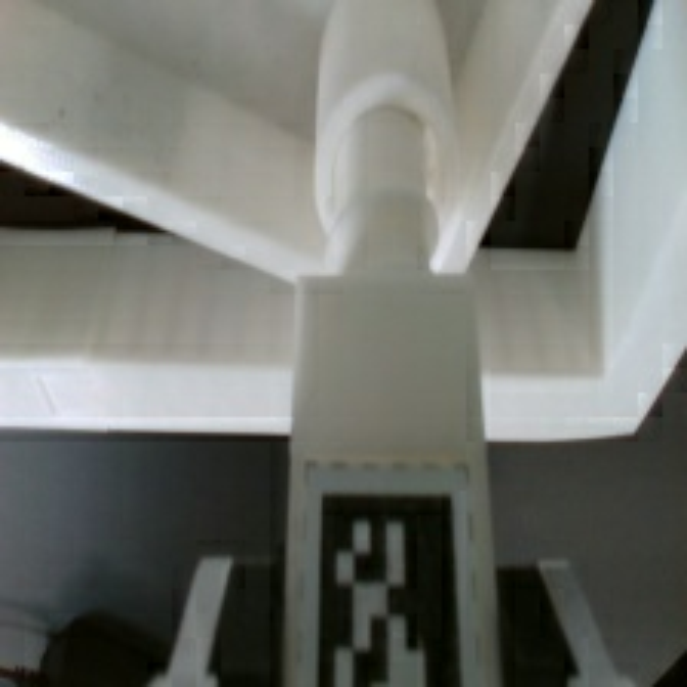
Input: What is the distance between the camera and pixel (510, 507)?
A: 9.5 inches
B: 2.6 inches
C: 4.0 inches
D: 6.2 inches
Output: A
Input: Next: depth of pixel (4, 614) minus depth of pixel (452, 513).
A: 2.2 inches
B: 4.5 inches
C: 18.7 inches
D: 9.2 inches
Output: D
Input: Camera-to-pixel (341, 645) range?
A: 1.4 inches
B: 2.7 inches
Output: B
